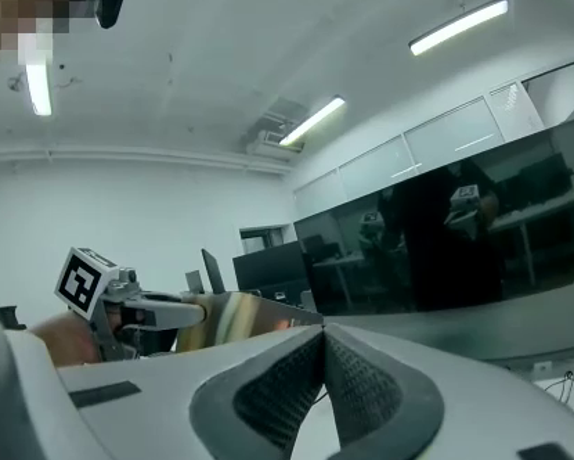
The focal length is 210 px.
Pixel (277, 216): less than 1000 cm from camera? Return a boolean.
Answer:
true
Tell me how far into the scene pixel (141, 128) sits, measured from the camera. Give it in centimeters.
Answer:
273.6
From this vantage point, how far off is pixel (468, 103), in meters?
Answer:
1.686
